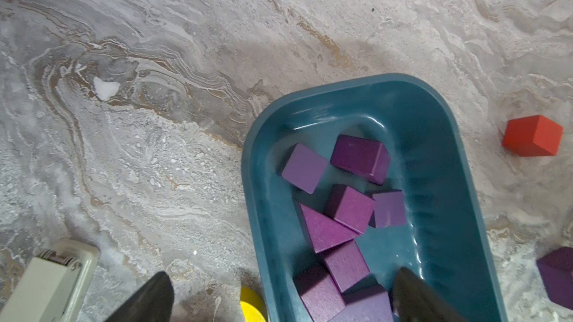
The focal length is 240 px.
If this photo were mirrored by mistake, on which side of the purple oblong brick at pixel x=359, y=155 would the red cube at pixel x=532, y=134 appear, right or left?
Left
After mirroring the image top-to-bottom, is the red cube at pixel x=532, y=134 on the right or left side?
Right
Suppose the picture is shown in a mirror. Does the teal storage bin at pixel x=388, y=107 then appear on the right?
No
